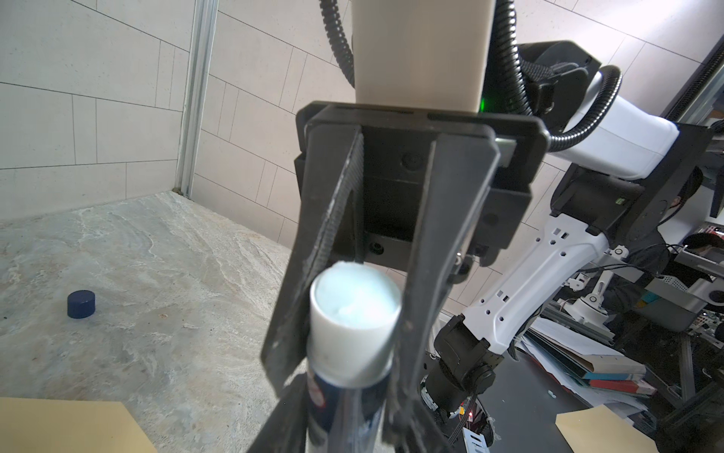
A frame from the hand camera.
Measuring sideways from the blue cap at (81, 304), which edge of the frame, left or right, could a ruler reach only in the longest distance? right
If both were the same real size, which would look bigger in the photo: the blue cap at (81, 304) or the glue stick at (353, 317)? the glue stick
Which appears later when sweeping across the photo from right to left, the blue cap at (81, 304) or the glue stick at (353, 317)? the blue cap
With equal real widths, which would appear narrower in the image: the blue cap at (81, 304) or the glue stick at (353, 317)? the blue cap
